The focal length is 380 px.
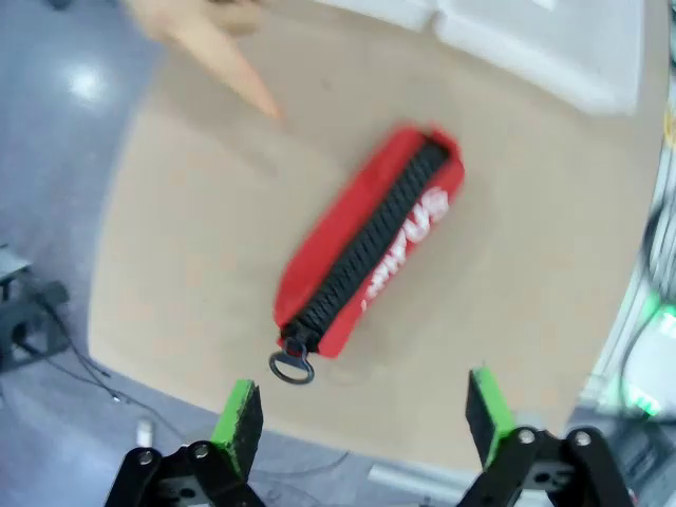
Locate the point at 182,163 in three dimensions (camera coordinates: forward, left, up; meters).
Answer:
(0.356, 0.156, 0.096)

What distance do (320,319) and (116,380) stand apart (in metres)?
1.466

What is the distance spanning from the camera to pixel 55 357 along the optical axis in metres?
1.347

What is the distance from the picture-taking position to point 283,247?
0.366 metres

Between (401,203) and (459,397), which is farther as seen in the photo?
(459,397)

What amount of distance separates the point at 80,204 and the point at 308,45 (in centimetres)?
136.4

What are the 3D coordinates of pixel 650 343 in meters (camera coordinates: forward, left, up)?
(0.485, -0.538, -0.147)

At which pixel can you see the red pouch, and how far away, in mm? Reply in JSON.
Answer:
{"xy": [371, 244], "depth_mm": 265}

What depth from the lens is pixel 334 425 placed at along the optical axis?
0.397 metres

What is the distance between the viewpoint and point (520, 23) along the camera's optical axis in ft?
1.040

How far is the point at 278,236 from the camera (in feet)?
1.196

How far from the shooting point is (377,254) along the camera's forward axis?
0.872ft

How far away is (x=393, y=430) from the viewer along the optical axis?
39.7cm

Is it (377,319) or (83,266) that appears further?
(83,266)

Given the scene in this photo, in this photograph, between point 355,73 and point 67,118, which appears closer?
point 355,73

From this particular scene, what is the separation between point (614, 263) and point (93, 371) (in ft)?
5.721

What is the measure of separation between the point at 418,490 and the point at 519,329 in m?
1.302

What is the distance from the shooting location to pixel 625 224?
35.1 cm
